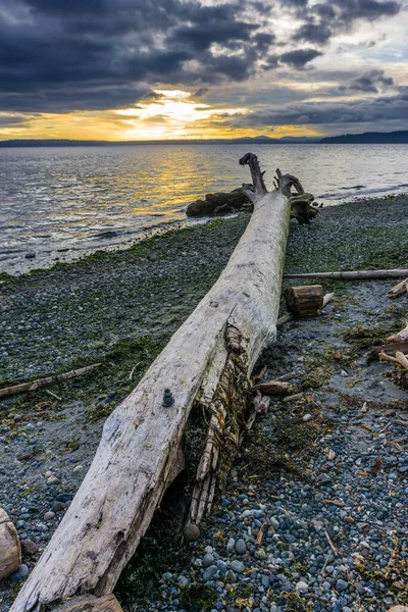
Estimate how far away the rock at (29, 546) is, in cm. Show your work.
Edges: (21, 547), (38, 547)
True span ~ 14.6 cm
Span in the image = 38 - 21 = 17 px
Focal length ~ 430 px
Depth = focal length * true span / span in the image = 430 * 14.6 / 17 = 369.3 cm
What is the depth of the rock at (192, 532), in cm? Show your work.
Edges: (191, 523), (191, 541)
True span ~ 14.5 cm
Span in the image = 541 - 523 = 18 px
Depth = focal length * true span / span in the image = 430 * 14.5 / 18 = 346.4 cm
